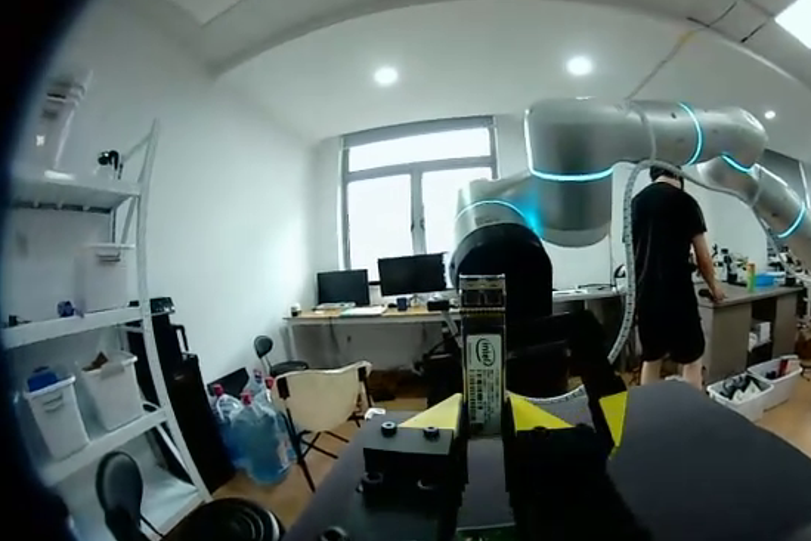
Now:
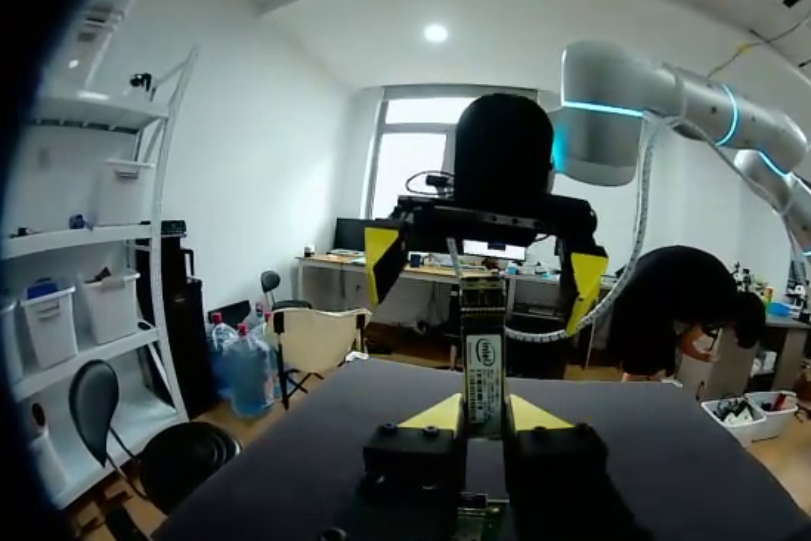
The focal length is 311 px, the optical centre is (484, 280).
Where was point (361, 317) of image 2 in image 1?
[362, 369]
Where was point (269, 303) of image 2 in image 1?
[266, 368]
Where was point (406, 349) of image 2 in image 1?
[408, 392]
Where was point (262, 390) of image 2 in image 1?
[276, 455]
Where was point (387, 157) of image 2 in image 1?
[356, 205]
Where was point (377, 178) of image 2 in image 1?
[349, 227]
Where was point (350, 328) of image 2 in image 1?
[354, 383]
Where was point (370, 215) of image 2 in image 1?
[349, 265]
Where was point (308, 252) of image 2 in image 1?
[294, 311]
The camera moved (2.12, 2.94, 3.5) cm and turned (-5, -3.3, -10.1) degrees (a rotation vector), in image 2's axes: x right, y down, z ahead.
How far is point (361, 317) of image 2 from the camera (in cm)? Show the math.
Match in image 1: (362, 369)
Lens distortion: too large to triangulate
Depth by eye ≈ 129.8 cm
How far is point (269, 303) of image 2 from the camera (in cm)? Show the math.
Match in image 1: (266, 368)
Lens distortion: too large to triangulate
Depth by eye ≈ 196.9 cm
